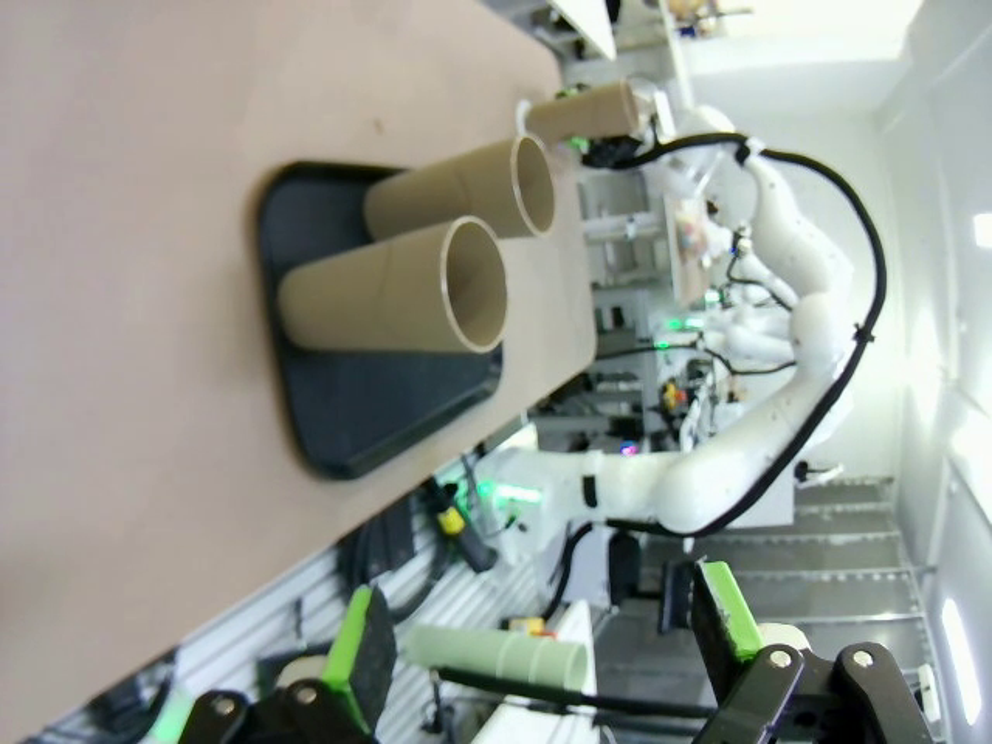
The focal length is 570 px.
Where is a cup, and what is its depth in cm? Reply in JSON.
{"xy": [422, 290], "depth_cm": 32.3}
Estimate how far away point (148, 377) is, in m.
0.307
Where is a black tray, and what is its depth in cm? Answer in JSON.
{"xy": [363, 406], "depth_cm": 48.7}
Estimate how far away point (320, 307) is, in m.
0.375
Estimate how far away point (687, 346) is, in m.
2.127
